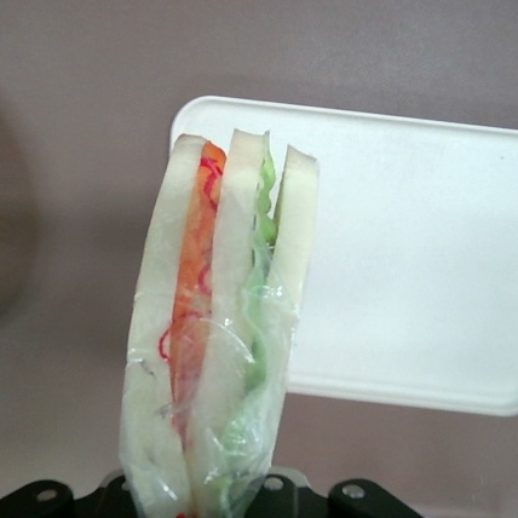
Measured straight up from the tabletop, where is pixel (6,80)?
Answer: 0.0 cm
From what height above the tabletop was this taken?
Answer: 42.6 cm
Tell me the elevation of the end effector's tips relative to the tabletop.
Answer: 29.0 cm
